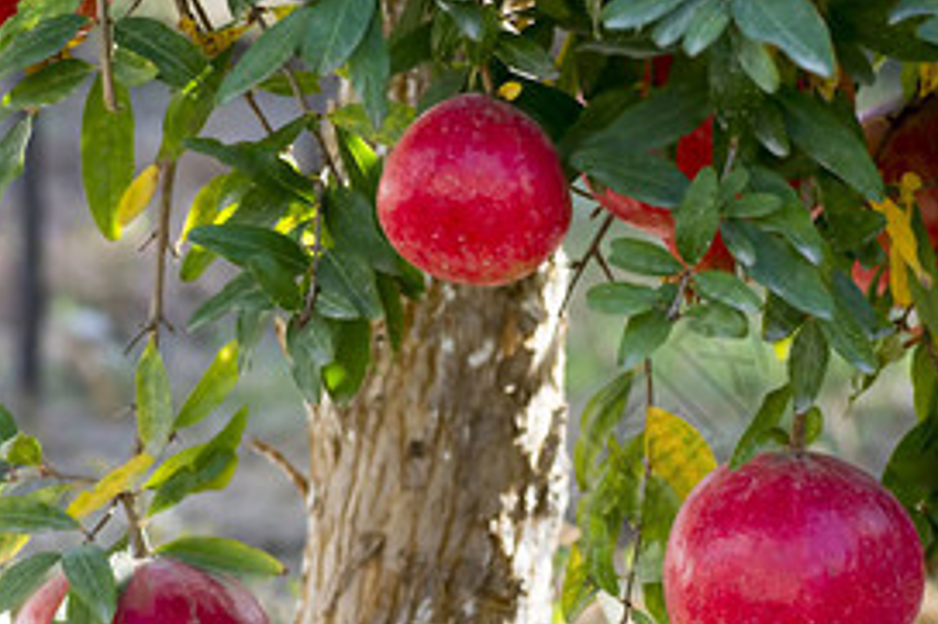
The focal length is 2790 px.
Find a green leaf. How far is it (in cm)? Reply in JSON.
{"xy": [108, 156], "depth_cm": 102.9}
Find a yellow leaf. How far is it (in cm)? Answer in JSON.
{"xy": [677, 453], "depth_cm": 108.5}
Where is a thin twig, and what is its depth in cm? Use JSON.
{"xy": [632, 553], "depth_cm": 108.9}
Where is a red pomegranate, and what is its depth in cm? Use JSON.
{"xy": [791, 584], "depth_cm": 88.9}
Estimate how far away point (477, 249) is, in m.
0.908
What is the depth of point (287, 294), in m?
0.954
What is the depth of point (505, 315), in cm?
123.2
